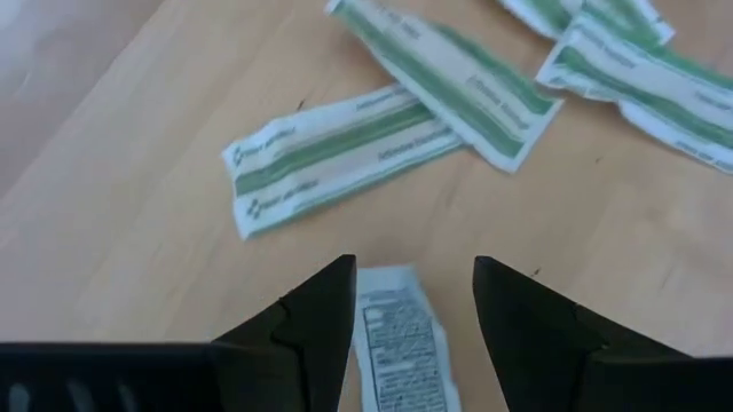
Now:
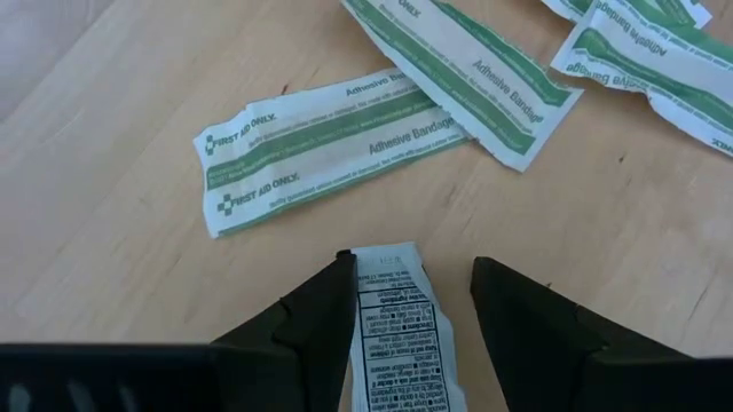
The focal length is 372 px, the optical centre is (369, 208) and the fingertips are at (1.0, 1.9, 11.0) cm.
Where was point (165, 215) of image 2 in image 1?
[200, 220]
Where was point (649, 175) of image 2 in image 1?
[622, 172]
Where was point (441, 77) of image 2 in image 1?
[440, 91]
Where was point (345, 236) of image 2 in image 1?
[359, 236]
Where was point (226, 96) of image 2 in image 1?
[248, 112]
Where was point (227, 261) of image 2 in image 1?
[256, 261]
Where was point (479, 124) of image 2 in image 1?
[474, 132]
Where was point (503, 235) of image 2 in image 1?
[495, 227]
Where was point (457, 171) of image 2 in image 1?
[455, 174]
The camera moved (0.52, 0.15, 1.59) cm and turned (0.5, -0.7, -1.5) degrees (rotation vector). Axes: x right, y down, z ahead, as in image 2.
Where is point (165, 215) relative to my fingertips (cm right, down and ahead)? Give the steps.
In image 1: (200, 220)
Lens distortion: small
With the camera's turn undone = (200, 220) rotated by (-0.5, 0.7, 1.5) degrees = (205, 219)
Shift in x = 205 - 165 = 40 px
Pixels from centre = 205 - 369 = -164 px
Depth = (focal length * move right - pixels from centre * move ahead) / shift = (372 * 0.52 - (-164) * 1.59) / 40 = (193.44 - (-260.76)) / 40 = 454.2 / 40 = 11.4 cm
Right of the camera = (x - centre x) * depth / focal length = (165 - 369) * 11.4 / 372 = -6.3 cm
Down from the camera = (y - centre y) * depth / focal length = (215 - 208) * 11.4 / 372 = 0.2 cm
From the fingertips = (right, down, depth) - fingertips = (-6.3, 0.2, 11.4) - (1.0, 1.9, 11.0) = (-7.3, -1.7, 0.4) cm
Would closing now pinch that exact spot? no
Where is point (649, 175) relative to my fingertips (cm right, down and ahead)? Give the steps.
In image 1: (622, 172)
Lens distortion: small
With the camera's turn undone = (622, 172) rotated by (-0.5, 0.7, 1.5) degrees = (629, 182)
Shift in x = 629 - 649 = -20 px
Pixels from centre = 629 - 369 = 260 px
Depth = (focal length * move right - pixels from centre * move ahead) / shift = (372 * 0.52 - 260 * 1.59) / (-20) = (193.44 - 413.4) / (-20) = -219.96 / (-20) = 11.0 cm
Right of the camera = (x - centre x) * depth / focal length = (649 - 369) * 11.0 / 372 = 8.3 cm
Down from the camera = (y - centre y) * depth / focal length = (175 - 208) * 11.0 / 372 = -1.0 cm
From the fingertips = (right, down, depth) - fingertips = (8.3, -1.0, 11.0) - (1.0, 1.9, 11.0) = (7.3, -2.9, 0.0) cm
Would closing now pinch that exact spot? no
